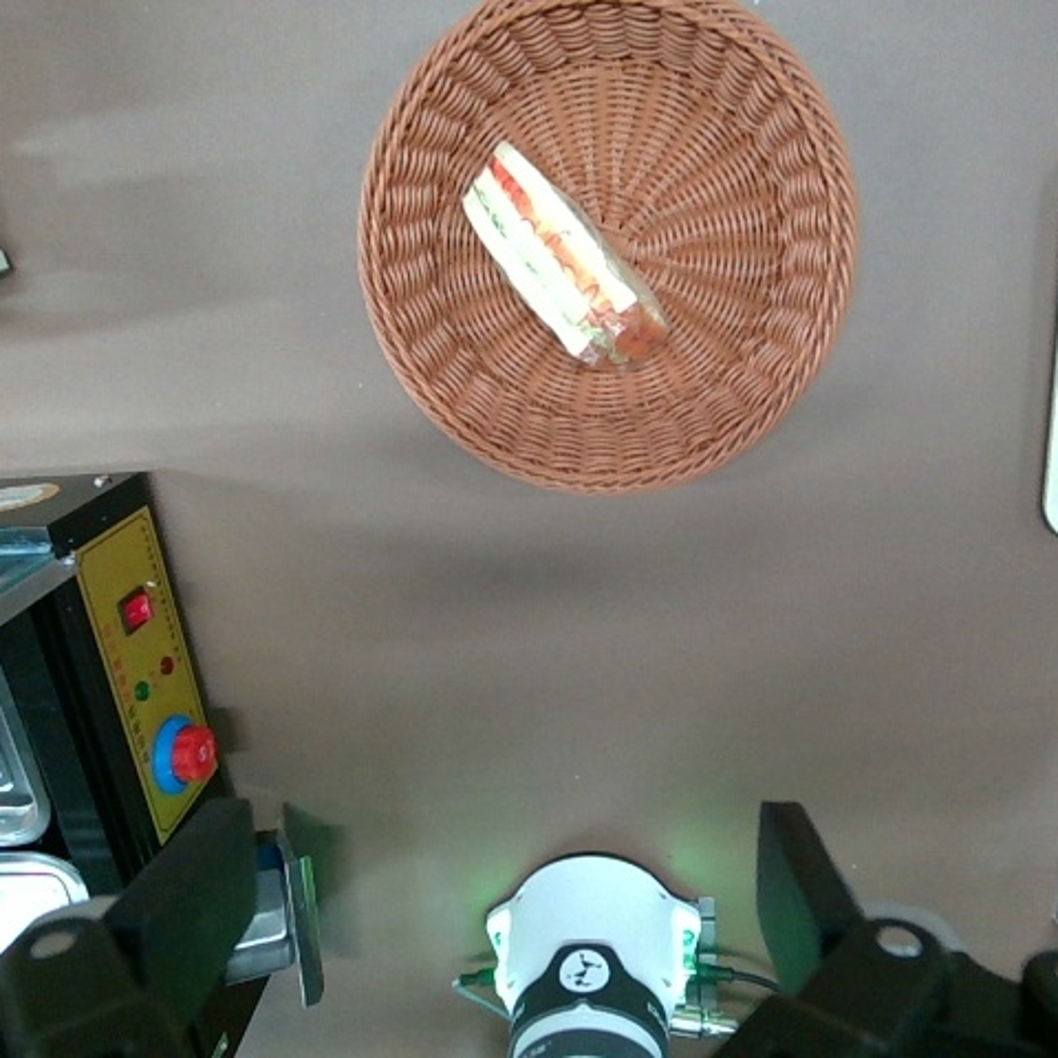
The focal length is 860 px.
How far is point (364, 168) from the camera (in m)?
0.542
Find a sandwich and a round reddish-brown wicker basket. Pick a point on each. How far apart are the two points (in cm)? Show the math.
Sandwich: at (560, 258), depth ≈ 46.1 cm
Round reddish-brown wicker basket: at (748, 375), depth ≈ 54.9 cm
Gap across the image ≈ 12.7 cm
Depth gap = 54.9 - 46.1 = 8.8 cm
Total distance = √(gap across the image² + depth gap²) = √(12.7² + 8.8²) = 15.5 cm
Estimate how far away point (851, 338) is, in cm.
56.6
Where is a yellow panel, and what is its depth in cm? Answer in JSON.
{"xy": [142, 664], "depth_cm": 60.6}
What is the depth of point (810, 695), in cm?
66.9
